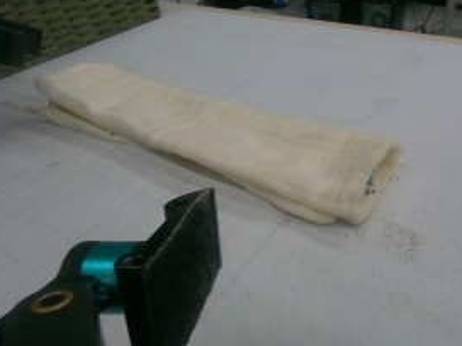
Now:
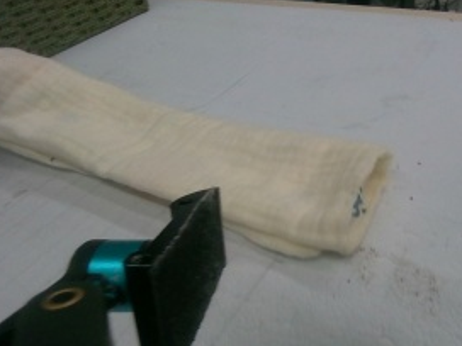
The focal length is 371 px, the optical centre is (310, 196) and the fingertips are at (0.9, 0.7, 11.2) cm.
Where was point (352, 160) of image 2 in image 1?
[368, 147]
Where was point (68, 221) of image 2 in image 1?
[110, 180]
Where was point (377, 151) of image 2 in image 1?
[390, 143]
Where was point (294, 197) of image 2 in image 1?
[317, 174]
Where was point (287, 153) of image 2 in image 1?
[313, 139]
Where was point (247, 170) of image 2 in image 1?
[278, 149]
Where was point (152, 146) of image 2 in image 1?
[196, 125]
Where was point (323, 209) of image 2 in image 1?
[341, 185]
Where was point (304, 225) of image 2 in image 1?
[324, 196]
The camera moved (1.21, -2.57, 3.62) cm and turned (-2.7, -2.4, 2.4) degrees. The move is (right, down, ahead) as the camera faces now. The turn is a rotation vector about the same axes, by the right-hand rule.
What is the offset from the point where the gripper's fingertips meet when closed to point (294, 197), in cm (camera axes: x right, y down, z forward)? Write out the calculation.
In image 1: (317, 174)
Lens distortion: small
Without the rotation = (317, 174) rotated by (2.7, 2.4, -2.4) degrees = (331, 156)
Parallax in y = 156 - 197 = -41 px
Pixels from centre = 156 - 196 = -40 px
Depth = (focal length × move down - pixels from centre × move ahead) / parallax = (371 × (-2.57) - (-40) × 3.62) / (-41) = (-953.47 - (-144.8)) / (-41) = -808.67 / (-41) = 19.7 cm
Right of the camera = (x - centre x) × depth / focal length = (294 - 310) × 19.7 / 371 = -0.8 cm
Down from the camera = (y - centre y) × depth / focal length = (197 - 196) × 19.7 / 371 = 0.1 cm
From the fingertips = (right, down, depth) - fingertips = (-0.8, 0.1, 19.7) - (0.9, 0.7, 11.2) = (-1.7, -0.6, 8.5) cm
If I closed now, would that point be between the fingertips? no
